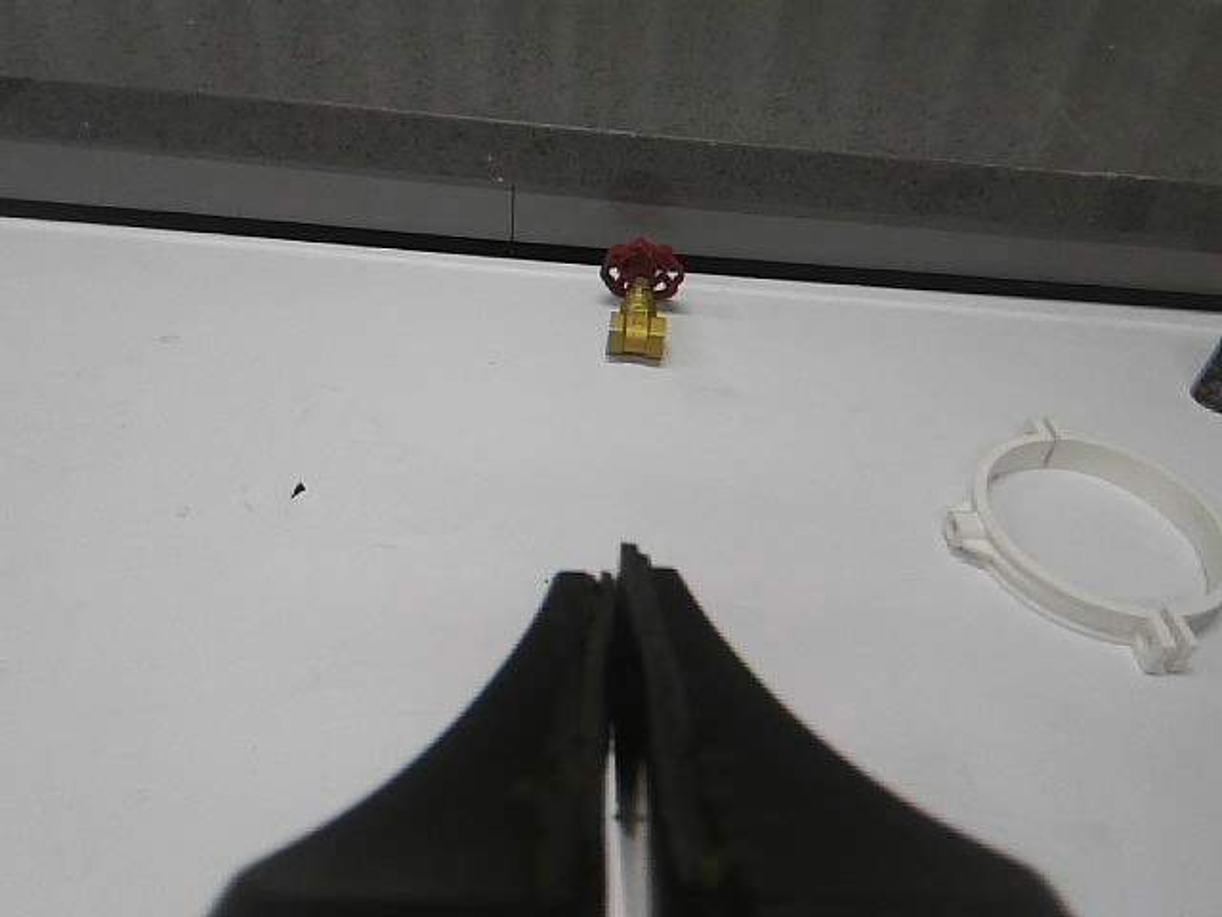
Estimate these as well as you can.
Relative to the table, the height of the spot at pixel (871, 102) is 0.12 meters.
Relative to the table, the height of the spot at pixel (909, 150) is 0.10 meters.
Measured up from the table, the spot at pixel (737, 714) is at 0.26 meters.
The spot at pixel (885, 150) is 0.10 meters above the table.
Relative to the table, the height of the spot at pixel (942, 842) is 0.27 meters.
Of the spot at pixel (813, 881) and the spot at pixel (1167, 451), the spot at pixel (1167, 451) is lower.
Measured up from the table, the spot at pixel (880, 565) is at 0.00 meters.
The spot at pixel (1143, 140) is 0.11 meters above the table.
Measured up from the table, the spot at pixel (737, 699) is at 0.26 meters.
